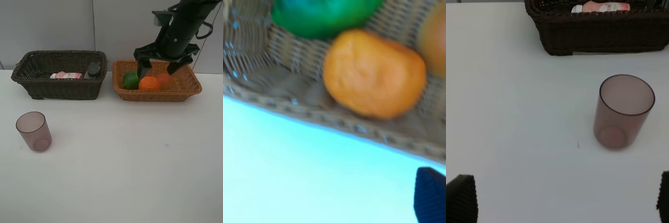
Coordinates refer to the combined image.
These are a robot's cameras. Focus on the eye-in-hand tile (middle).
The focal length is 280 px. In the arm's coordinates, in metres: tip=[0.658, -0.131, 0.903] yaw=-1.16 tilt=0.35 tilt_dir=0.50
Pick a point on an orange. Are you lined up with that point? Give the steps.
Orange: pixel (372, 71)
Where the gripper would land: (306, 135)
Gap right in the picture ~ 0.045 m
Gap up in the picture ~ 0.055 m
Picture right, in the arm's axes = (cos(yaw), sin(yaw)) = (cos(-1.16), sin(-1.16)) = (0.399, -0.917)
Picture up, in the arm's axes = (-sin(yaw), cos(yaw)) = (0.917, 0.399)
Move = gap right * picture right + gap up * picture up = 0.045 * (0.399, -0.917) + 0.055 * (0.917, 0.399) = (0.068, -0.019) m
New position = tip + move = (0.658, -0.131) + (0.068, -0.019) = (0.726, -0.150) m
Distance to move = sqrt(0.068**2 + (-0.019)**2) = 0.071 m
Lined up (within 0.02 m)? 0.071 >= 0.02, so no
